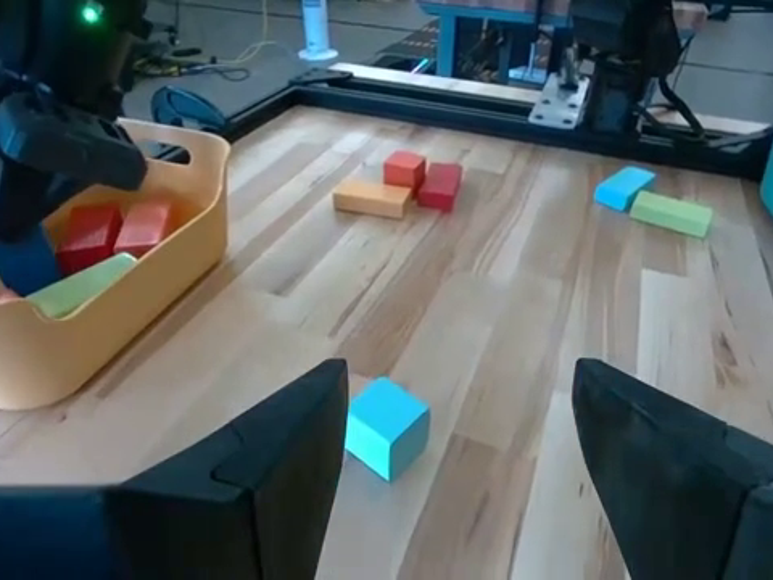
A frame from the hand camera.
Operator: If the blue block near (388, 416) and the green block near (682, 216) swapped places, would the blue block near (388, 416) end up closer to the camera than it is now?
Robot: no
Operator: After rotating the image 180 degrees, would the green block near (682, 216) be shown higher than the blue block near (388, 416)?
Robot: no
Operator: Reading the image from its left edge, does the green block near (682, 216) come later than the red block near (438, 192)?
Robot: yes
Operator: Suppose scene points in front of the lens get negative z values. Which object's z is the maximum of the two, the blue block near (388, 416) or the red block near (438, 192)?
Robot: the blue block
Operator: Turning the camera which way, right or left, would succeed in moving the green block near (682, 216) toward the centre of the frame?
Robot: right
